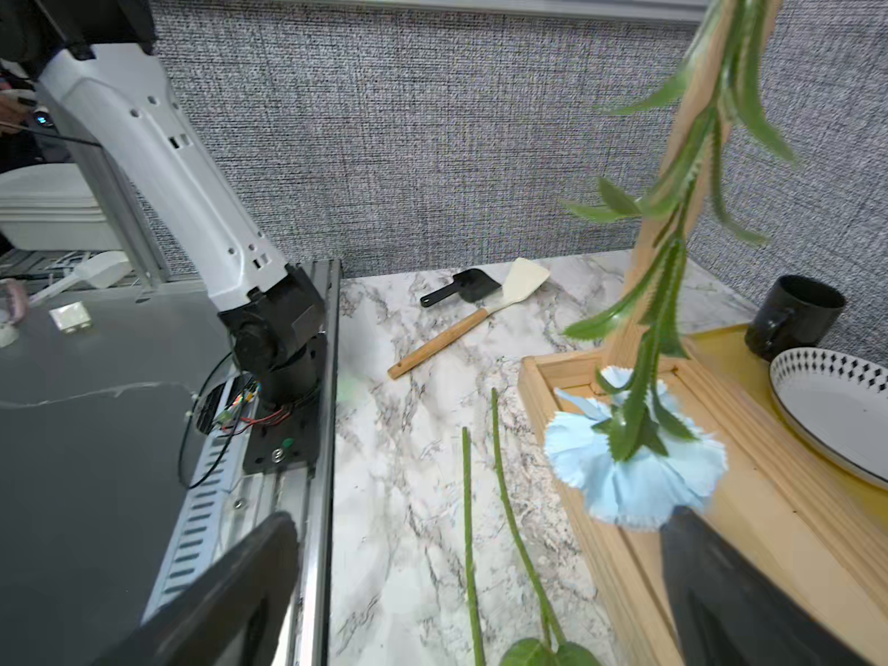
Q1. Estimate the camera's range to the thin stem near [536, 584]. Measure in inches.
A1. The thin stem near [536, 584] sits about 12.5 inches away.

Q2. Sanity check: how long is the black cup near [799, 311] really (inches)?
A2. I'd put the black cup near [799, 311] at 5.1 inches.

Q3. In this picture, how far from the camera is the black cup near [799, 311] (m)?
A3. 0.492 meters from the camera.

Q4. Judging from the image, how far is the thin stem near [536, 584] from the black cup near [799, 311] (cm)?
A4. That's roughly 47.0 centimeters.

